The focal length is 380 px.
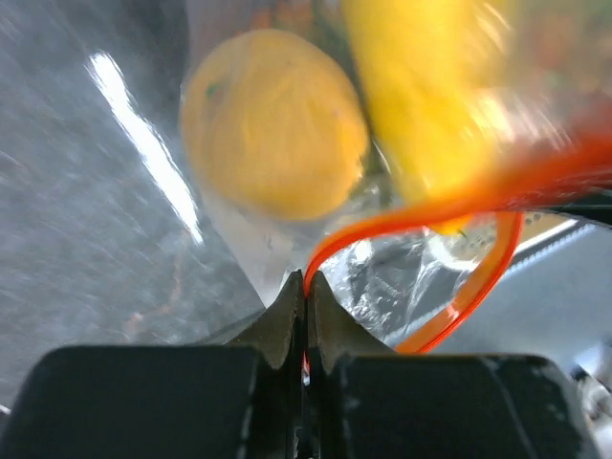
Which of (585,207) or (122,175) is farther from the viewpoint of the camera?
(122,175)

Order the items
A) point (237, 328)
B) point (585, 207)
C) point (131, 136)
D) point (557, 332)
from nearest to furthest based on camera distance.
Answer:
point (585, 207)
point (131, 136)
point (237, 328)
point (557, 332)

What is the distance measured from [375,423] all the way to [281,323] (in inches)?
2.52

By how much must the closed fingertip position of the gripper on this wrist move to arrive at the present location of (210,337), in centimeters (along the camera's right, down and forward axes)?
(-10.5, 9.4, 24.8)

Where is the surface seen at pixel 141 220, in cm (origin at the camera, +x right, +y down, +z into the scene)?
(-14.3, -0.9, 31.3)

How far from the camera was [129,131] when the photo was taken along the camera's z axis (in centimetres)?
27.9

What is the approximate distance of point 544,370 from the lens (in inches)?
1.31

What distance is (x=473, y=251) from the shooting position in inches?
14.06

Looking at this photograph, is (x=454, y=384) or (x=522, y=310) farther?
(x=522, y=310)

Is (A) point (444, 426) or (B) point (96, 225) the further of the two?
(B) point (96, 225)

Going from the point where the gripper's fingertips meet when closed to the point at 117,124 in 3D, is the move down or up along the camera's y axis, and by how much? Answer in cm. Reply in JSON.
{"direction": "up", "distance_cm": 9.7}

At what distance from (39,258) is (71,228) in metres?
0.04

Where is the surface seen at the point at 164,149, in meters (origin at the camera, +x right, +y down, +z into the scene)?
(-0.115, -0.064, 0.294)

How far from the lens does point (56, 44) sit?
0.788 ft

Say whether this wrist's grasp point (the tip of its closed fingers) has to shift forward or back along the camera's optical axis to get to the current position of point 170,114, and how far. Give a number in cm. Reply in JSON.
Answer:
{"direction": "forward", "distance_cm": 13.4}

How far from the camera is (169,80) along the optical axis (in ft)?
0.90

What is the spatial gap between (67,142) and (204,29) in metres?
0.13

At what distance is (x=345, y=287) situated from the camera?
427mm

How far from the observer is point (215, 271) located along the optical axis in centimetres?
36.1

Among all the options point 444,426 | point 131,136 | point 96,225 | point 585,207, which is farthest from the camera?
point 96,225

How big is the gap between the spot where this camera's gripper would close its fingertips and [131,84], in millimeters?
212

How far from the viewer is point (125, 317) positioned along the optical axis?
1.150 ft

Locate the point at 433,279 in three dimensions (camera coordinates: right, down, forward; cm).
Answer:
(15.4, 6.1, 47.3)

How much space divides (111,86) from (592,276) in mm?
726

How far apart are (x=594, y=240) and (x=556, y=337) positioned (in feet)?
0.68

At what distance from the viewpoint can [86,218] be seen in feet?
0.97

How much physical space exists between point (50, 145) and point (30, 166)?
0.02m
